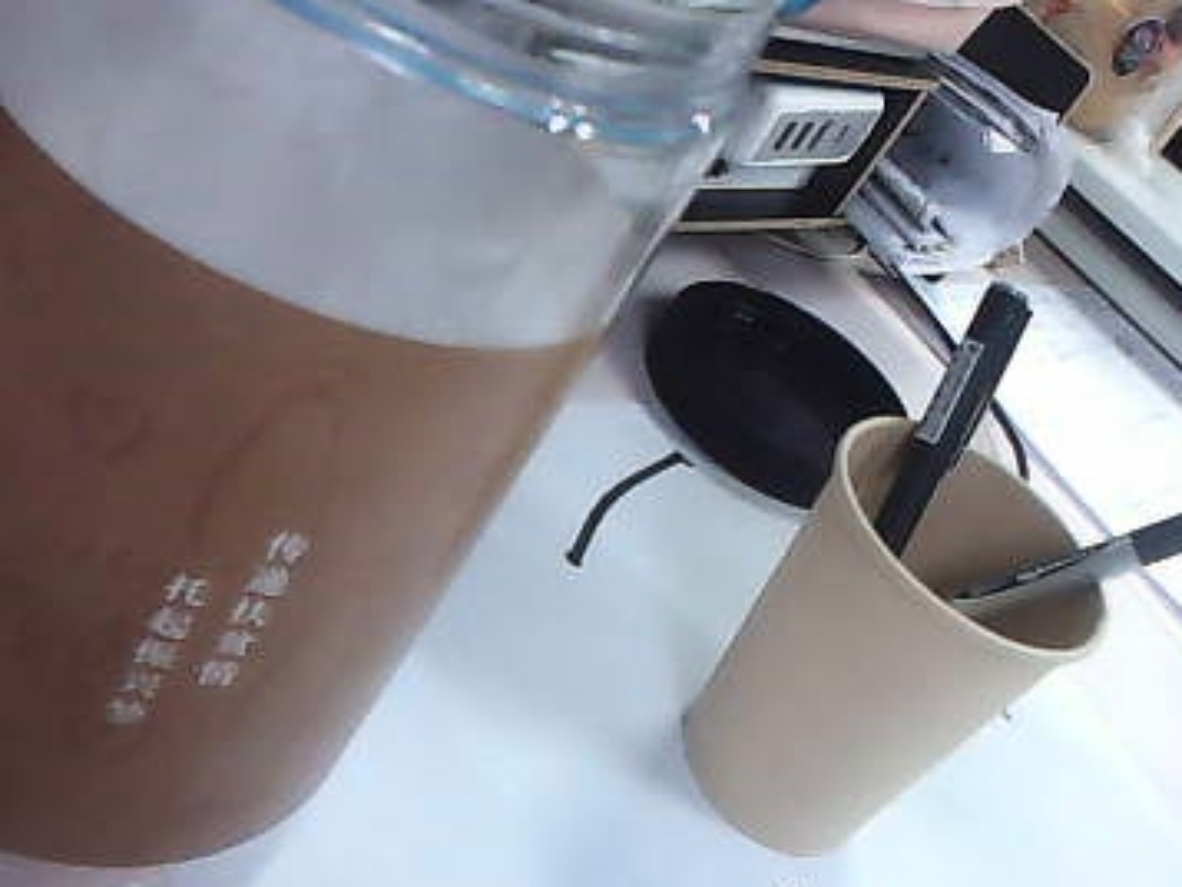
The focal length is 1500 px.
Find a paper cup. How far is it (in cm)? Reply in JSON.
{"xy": [849, 686], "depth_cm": 33.6}
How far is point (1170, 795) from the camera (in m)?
0.485
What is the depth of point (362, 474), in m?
0.207
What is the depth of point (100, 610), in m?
0.213
